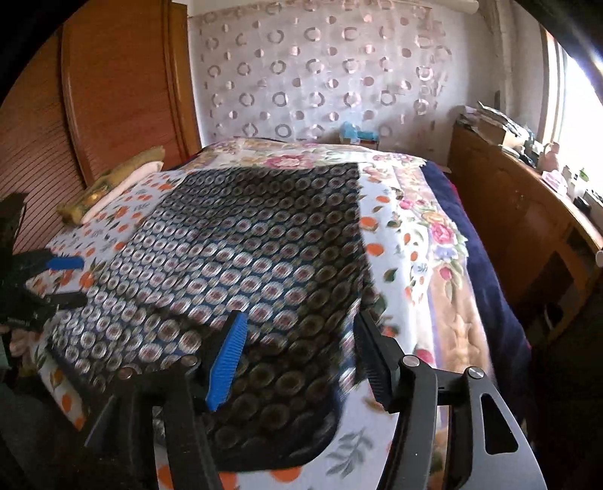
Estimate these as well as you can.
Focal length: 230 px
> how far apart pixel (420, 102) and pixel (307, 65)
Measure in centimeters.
Approx. 96.1 cm.
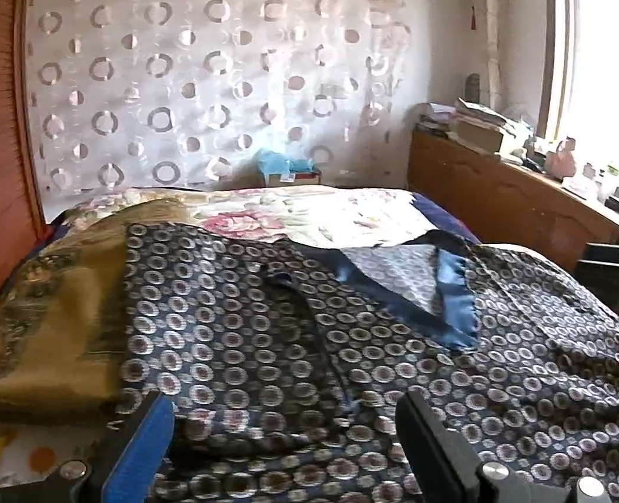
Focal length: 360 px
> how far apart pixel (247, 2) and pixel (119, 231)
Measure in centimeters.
Approx. 186.1 cm.
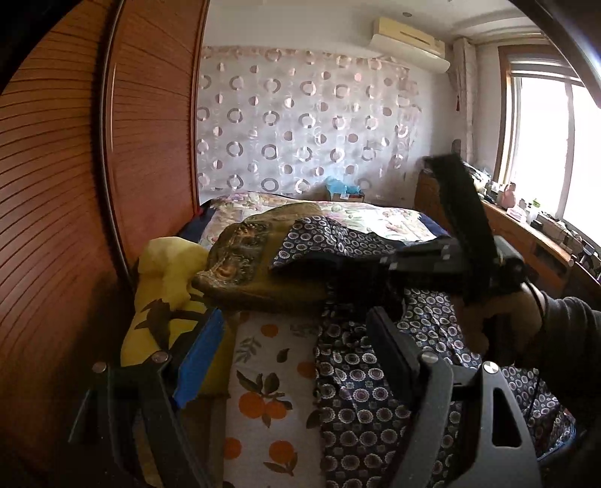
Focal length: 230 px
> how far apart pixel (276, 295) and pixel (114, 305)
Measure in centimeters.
Approx. 56.6 cm.
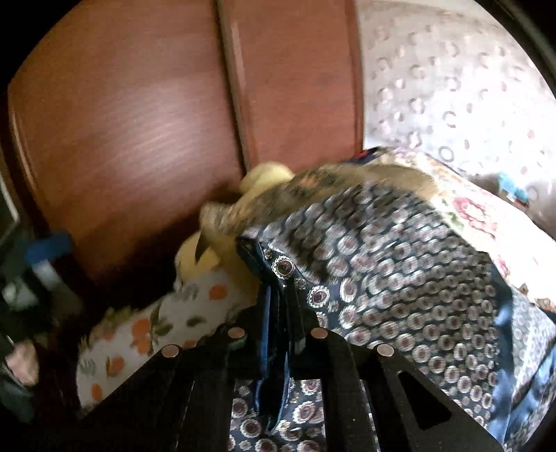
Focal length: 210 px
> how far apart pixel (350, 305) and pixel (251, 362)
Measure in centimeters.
Approx. 13.5 cm.
